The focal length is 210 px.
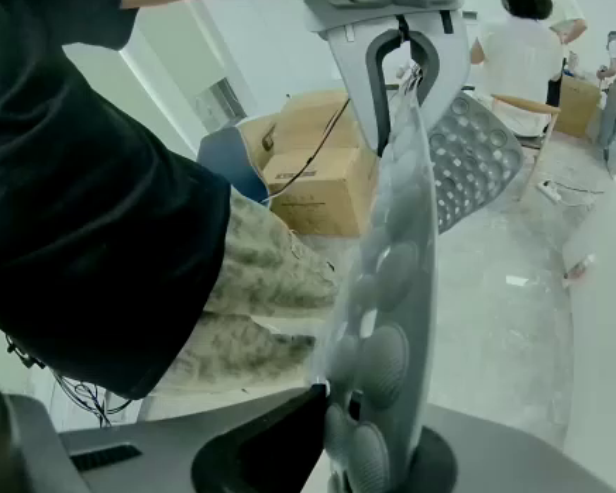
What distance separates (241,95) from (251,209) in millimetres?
2380

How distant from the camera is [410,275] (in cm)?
7.7

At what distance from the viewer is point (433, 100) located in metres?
0.124

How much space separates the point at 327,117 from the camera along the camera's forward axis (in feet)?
3.664

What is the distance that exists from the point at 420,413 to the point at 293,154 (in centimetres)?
134.4

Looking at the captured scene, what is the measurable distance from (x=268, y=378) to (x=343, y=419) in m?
0.448

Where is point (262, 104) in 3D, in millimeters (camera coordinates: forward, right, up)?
(2118, -495, 1521)

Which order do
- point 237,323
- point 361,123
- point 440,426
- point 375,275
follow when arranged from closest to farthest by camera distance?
point 440,426
point 375,275
point 361,123
point 237,323

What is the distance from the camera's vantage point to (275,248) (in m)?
0.418

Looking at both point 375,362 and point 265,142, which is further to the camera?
point 265,142

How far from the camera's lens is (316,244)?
135.3cm

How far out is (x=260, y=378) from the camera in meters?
0.423

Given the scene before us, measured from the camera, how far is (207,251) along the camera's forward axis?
0.938 ft

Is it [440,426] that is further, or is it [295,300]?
[295,300]

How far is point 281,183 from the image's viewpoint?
112.7cm

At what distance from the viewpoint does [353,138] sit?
110.2 centimetres

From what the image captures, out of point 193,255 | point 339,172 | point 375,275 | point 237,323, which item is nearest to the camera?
point 375,275

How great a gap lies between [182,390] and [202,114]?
2.451 metres

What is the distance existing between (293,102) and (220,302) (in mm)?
1354

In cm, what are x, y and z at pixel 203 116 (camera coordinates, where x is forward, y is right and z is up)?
(196.7, -106.6, 134.7)

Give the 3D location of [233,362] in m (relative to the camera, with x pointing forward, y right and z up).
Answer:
(0.357, -0.146, -0.215)

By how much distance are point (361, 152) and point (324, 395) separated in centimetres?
122.9

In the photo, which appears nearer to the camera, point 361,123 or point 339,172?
point 361,123
